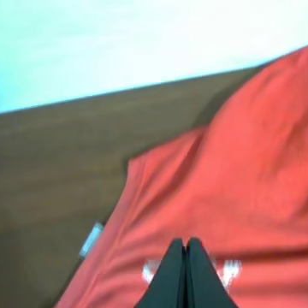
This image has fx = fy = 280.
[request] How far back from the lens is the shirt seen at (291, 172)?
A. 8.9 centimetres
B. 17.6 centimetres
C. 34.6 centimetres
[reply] C
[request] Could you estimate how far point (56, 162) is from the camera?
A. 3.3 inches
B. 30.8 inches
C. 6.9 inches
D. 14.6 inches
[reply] D
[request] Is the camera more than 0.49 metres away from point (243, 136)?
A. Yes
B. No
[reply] B
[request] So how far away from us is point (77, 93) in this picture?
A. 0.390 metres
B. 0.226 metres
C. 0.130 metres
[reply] A
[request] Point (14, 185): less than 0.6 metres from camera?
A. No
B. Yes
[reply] B
